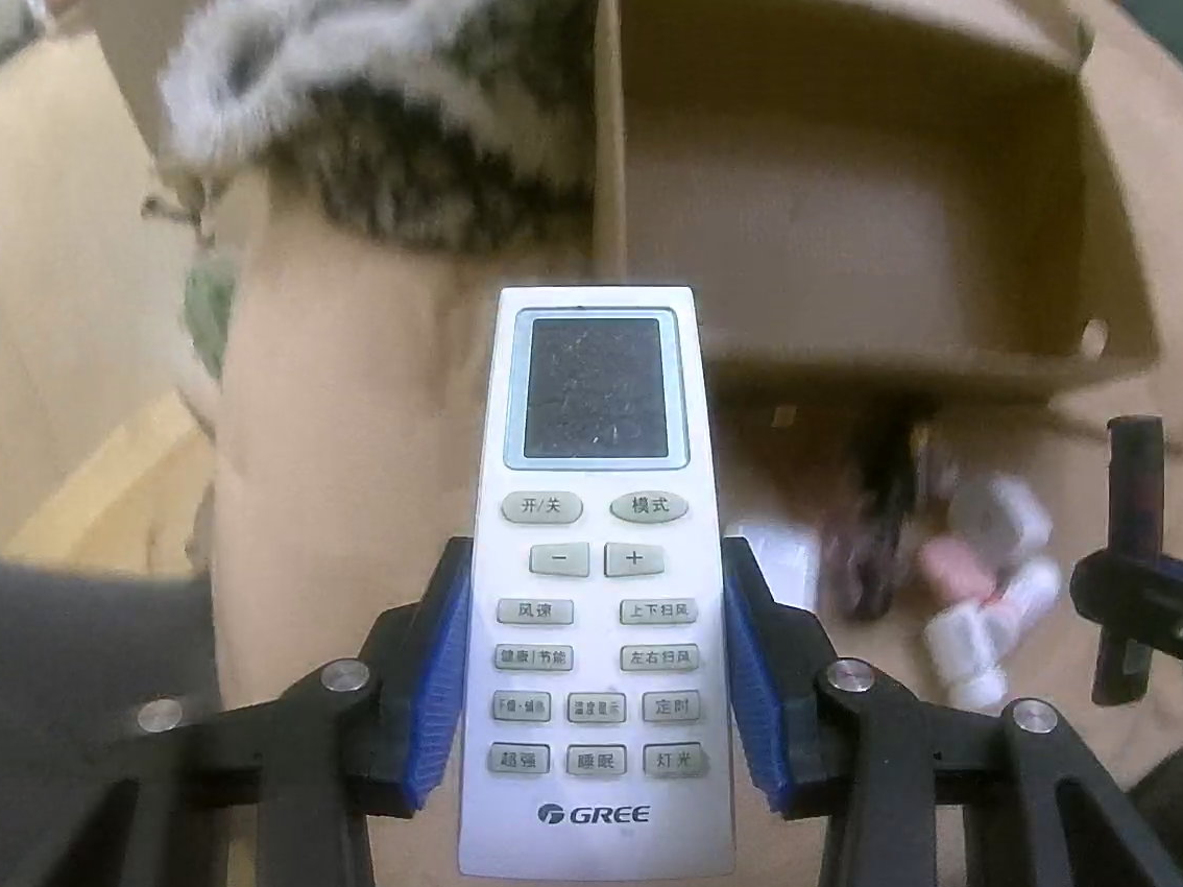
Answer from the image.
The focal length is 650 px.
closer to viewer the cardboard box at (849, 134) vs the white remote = the white remote
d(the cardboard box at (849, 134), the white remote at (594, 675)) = 0.362 m
